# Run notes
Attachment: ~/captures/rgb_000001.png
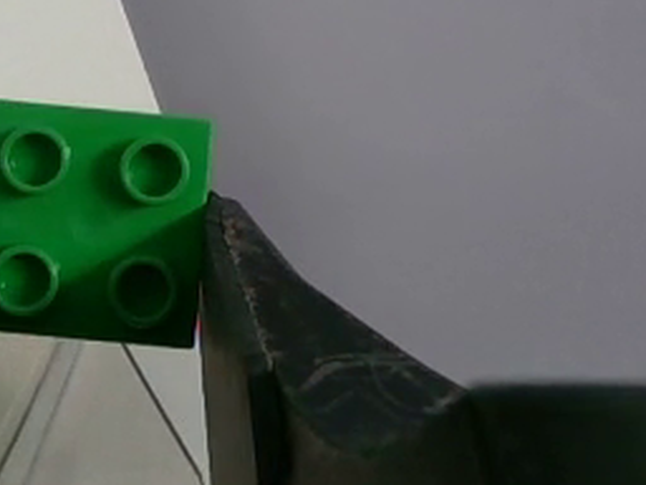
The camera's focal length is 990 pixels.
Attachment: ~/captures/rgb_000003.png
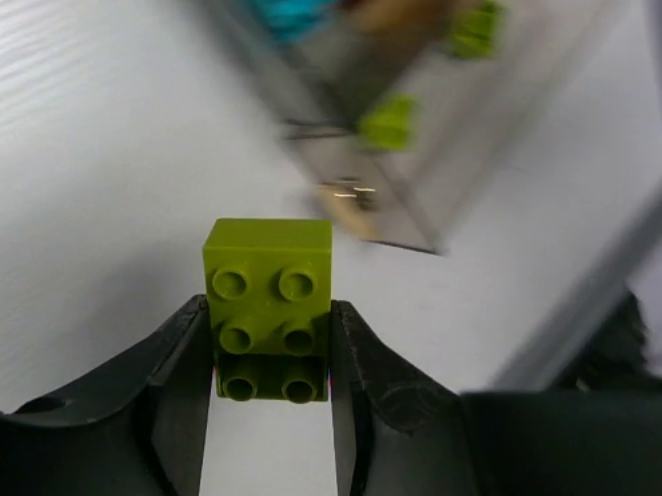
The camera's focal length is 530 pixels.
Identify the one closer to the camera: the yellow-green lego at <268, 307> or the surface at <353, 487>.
surface at <353, 487>

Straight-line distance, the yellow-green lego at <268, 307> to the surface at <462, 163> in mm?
262

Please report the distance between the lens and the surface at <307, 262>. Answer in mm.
126

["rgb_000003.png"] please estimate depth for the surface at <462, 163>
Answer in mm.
361

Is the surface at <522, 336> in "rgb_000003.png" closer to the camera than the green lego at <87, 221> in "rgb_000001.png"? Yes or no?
no

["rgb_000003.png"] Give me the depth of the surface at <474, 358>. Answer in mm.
397

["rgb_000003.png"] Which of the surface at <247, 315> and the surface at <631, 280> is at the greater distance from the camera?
surface at <631, 280>

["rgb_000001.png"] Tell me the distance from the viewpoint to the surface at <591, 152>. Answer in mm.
435

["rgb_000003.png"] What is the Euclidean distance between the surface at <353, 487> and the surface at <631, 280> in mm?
510

